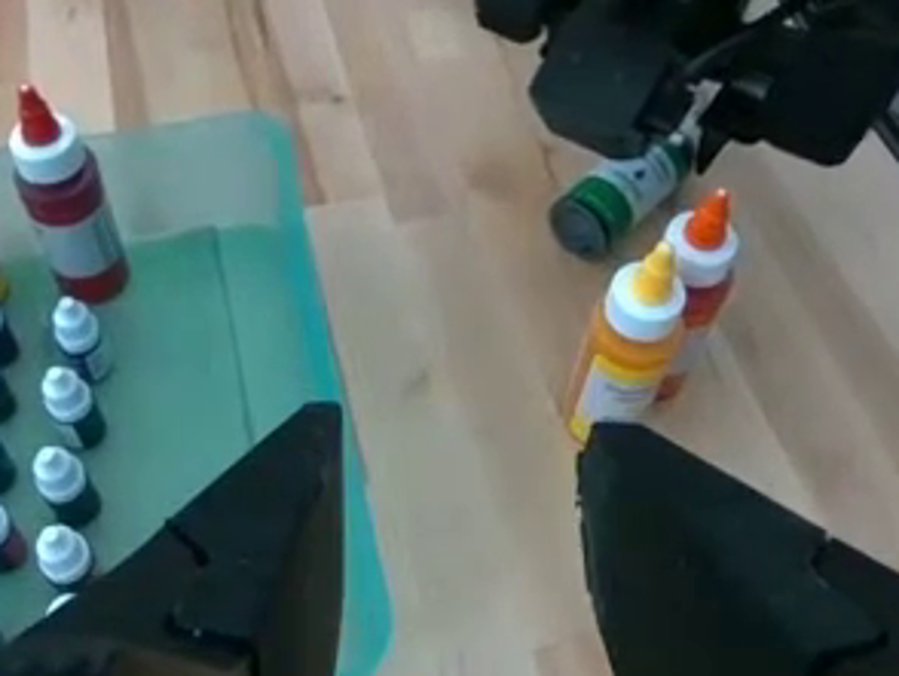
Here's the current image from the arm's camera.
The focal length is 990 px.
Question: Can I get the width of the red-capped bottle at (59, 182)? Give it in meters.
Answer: From the image, the width of the red-capped bottle at (59, 182) is estimated at 0.033 m.

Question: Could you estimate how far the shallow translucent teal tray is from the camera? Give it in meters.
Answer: Along the camera's viewing axis, the shallow translucent teal tray is 0.462 m out.

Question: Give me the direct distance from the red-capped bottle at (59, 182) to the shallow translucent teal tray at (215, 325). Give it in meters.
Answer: Taking depth into account, the red-capped bottle at (59, 182) and the shallow translucent teal tray at (215, 325) are 0.100 m apart.

